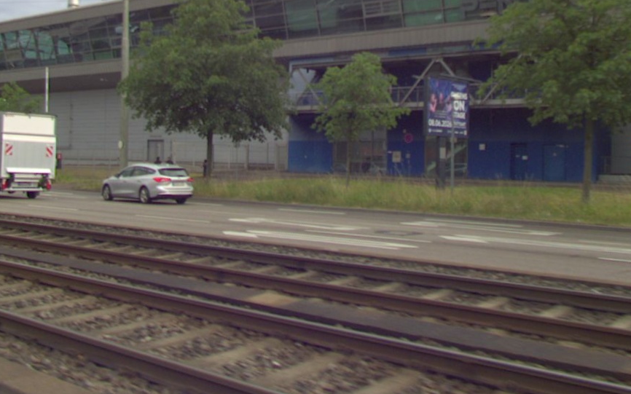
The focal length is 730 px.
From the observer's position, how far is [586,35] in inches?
829

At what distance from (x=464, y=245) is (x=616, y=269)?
3817 mm

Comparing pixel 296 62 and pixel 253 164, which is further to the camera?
pixel 253 164

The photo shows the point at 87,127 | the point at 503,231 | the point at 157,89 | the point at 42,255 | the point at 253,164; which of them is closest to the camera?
the point at 42,255

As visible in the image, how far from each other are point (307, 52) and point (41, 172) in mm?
30734

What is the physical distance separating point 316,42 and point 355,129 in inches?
1022

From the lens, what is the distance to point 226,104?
34.0 meters

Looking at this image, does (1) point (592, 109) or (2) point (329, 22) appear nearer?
(1) point (592, 109)

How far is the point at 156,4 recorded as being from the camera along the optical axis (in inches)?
2439

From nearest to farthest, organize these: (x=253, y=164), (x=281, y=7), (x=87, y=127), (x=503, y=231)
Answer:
(x=503, y=231) → (x=281, y=7) → (x=253, y=164) → (x=87, y=127)

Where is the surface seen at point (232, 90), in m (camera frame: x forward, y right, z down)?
(32.80, -3.80, -4.72)

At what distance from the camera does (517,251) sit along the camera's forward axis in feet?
40.9

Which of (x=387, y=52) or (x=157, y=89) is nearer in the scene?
(x=157, y=89)

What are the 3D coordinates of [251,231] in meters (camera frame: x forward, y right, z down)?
(15.75, -1.40, 0.71)

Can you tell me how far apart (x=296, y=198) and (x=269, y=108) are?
327 inches

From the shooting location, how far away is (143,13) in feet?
208

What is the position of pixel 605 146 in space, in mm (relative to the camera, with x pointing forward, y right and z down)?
(45237, 17464, -3060)

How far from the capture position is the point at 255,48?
33.0m

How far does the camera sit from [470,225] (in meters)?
20.3

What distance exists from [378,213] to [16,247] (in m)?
14.4

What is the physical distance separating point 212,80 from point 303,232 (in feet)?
77.5

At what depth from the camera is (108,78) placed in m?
69.1

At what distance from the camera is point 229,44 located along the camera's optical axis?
36.9 metres
